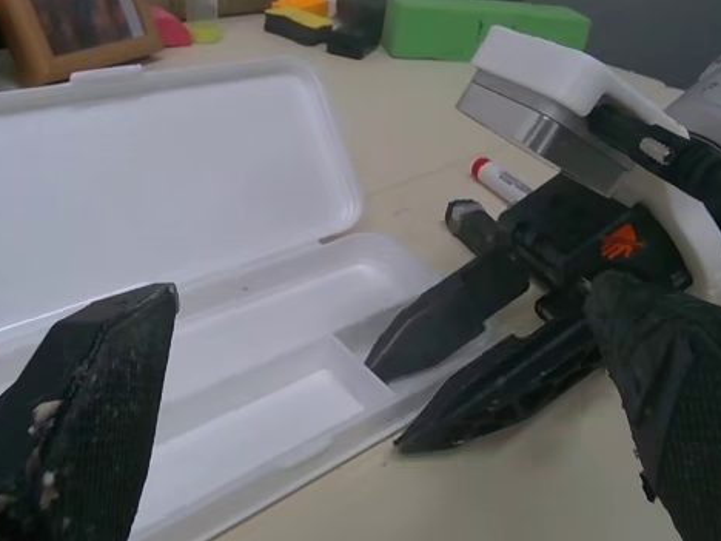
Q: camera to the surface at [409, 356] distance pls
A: 0.225 meters
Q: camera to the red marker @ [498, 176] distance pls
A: 0.385 meters
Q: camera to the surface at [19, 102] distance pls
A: 0.217 meters
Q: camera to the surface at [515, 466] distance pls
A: 0.211 meters
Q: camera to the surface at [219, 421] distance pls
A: 0.213 meters
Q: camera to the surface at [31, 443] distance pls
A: 0.058 meters
